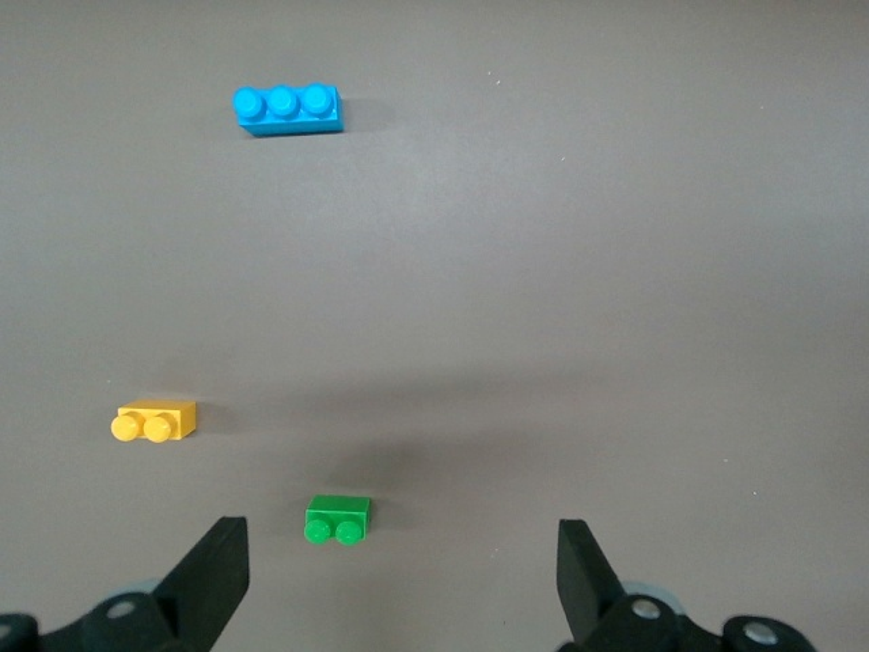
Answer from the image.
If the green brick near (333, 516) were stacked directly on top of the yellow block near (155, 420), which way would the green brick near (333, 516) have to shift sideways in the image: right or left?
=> left
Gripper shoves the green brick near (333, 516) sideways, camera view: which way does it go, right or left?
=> left
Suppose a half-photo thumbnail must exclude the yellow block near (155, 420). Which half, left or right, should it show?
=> right
